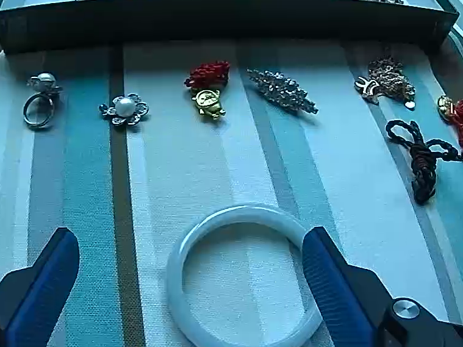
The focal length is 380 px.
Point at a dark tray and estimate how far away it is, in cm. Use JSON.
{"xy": [222, 26], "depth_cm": 22.5}
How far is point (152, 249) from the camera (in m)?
0.158
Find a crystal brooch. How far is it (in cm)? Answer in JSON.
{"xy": [282, 89], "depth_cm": 20.3}
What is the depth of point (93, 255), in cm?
15.5
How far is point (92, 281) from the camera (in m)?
0.148
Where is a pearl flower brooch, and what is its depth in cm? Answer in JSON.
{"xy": [125, 109], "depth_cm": 19.2}
